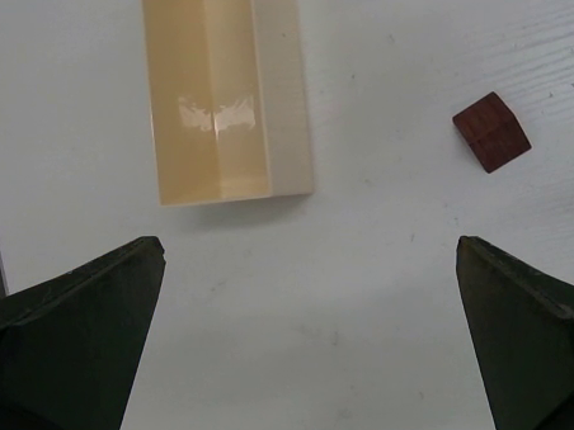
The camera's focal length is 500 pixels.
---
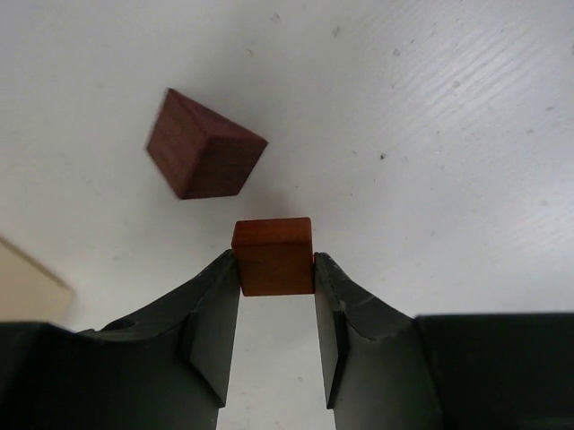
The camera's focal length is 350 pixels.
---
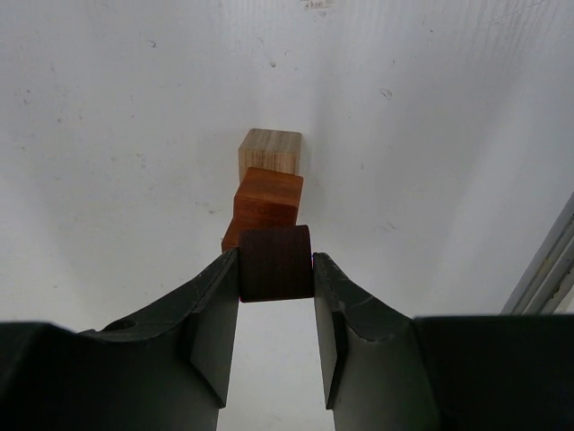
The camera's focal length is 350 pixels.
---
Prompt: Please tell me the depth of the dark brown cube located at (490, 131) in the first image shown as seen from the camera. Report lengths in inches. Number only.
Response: 10.6

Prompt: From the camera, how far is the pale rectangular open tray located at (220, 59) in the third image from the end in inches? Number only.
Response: 13.8

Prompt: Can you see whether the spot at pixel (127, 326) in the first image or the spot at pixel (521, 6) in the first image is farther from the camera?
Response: spot at pixel (521, 6) in the first image

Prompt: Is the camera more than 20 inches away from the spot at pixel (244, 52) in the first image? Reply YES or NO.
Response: NO

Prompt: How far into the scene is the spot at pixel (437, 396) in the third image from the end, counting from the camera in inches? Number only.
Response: 12.2

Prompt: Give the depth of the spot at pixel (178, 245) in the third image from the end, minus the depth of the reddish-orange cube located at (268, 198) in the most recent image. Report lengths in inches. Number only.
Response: 8.6

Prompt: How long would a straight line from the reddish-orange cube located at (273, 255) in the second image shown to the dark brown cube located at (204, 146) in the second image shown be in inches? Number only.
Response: 1.8

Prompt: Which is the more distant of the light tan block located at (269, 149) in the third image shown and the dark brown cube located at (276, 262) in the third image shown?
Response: light tan block

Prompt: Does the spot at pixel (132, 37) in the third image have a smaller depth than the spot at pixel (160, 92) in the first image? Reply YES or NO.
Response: YES

